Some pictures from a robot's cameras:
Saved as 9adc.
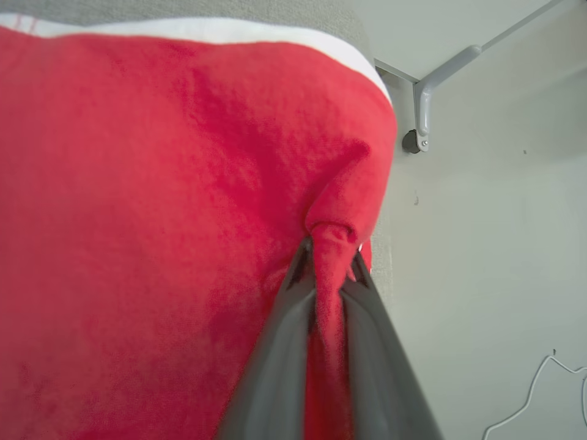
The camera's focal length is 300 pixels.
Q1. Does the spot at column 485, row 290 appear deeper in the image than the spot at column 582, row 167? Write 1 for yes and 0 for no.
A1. 0

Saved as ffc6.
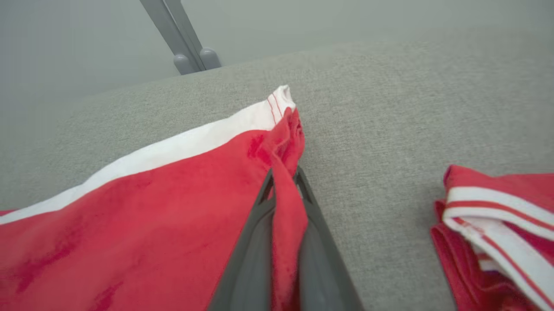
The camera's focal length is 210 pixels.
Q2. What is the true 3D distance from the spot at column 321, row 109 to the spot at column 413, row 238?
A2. 12 centimetres.

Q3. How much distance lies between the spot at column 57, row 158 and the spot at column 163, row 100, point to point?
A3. 12 centimetres.

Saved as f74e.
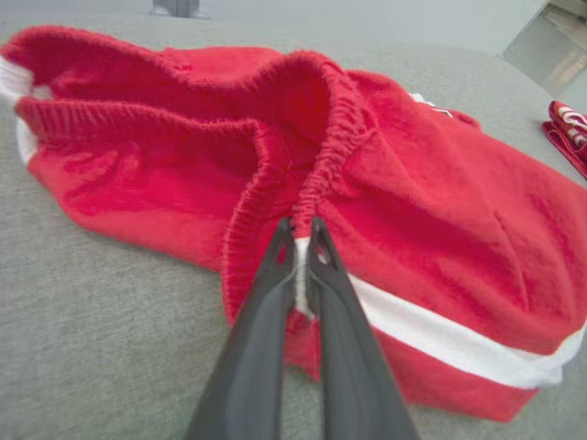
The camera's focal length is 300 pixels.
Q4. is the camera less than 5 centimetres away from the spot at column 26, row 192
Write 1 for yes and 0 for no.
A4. 0

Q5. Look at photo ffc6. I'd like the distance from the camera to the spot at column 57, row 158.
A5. 20 centimetres.

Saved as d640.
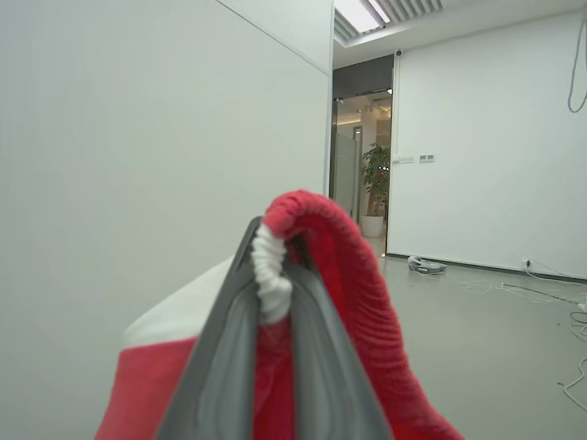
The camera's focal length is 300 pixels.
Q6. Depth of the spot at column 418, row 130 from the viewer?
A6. 344 centimetres.

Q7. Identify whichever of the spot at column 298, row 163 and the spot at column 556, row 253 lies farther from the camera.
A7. The spot at column 556, row 253.

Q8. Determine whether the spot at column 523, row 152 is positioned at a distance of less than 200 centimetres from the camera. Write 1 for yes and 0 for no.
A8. 0

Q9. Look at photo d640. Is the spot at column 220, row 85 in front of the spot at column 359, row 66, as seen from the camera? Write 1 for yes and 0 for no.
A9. 1

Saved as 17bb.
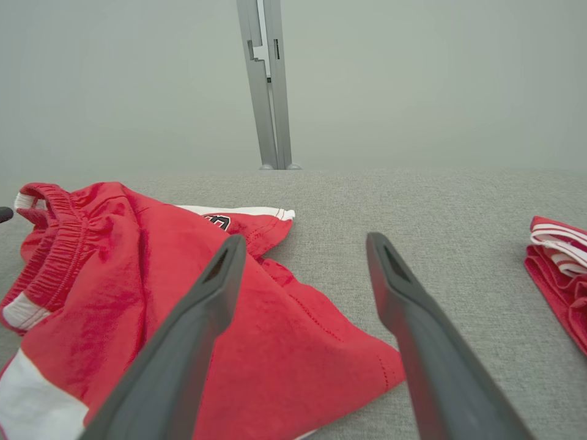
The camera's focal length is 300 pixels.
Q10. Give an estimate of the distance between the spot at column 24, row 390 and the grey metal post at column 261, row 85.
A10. 61 centimetres.

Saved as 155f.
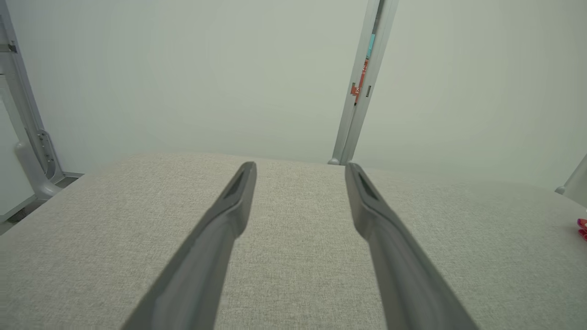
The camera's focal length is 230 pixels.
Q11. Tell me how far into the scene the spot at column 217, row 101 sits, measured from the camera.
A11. 69 centimetres.

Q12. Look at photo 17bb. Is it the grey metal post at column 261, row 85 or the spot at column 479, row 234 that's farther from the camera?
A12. The grey metal post at column 261, row 85.

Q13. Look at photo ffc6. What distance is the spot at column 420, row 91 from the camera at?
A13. 18 centimetres.

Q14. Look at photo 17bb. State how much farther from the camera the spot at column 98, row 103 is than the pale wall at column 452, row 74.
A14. 13 centimetres.

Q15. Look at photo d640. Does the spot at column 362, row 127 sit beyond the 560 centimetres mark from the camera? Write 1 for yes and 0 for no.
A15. 0

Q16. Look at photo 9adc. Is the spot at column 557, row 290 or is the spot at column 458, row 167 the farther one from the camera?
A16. The spot at column 557, row 290.

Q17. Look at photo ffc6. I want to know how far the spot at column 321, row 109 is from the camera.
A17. 19 centimetres.

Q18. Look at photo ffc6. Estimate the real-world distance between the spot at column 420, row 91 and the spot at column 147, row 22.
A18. 53 centimetres.

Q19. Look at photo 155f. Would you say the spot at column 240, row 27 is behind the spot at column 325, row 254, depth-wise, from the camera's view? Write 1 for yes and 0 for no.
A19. 1

